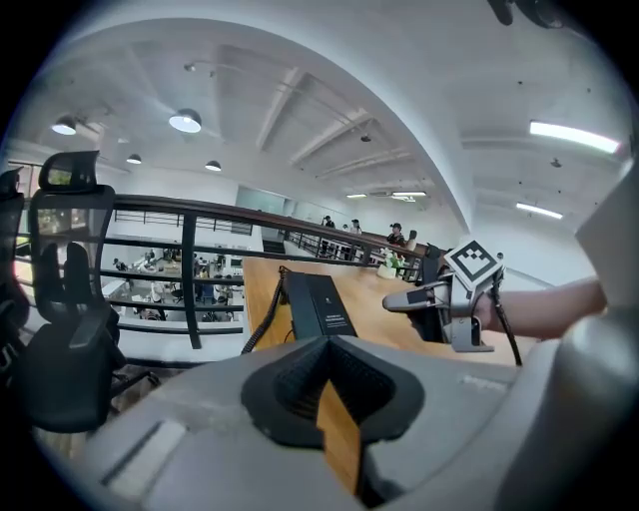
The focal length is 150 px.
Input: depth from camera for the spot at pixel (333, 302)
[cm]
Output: 32.4 cm
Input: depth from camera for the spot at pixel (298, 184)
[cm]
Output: 679.0 cm
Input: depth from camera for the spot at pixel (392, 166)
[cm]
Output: 418.7 cm
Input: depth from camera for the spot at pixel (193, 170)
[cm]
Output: 447.4 cm
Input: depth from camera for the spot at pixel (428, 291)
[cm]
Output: 19.7 cm
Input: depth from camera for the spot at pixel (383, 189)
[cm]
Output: 558.8 cm
